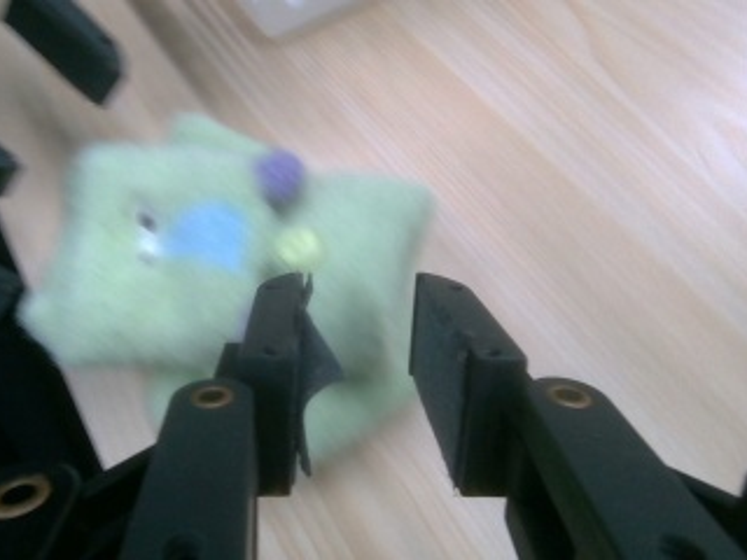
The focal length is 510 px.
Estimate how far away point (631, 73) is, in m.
0.21
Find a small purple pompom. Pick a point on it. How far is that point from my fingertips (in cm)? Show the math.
Where the fingertips would meet: pixel (351, 318), depth ≈ 11.2 cm
Small purple pompom: pixel (281, 169), depth ≈ 13.9 cm
Forward = object depth - fingertip depth = 13.9 - 11.2 = 2.7 cm
Right of the fingertips ≈ -1.7 cm
Down from the fingertips ≈ -3.9 cm
Total distance = sqrt(forward^2 + right^2 + down^2) = sqrt(2.7^2 + (-1.7)^2 + (-3.9)^2) = 5.0 cm
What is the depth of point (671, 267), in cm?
17.0
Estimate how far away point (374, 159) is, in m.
0.20
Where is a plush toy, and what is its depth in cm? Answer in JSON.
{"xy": [204, 215], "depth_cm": 13.7}
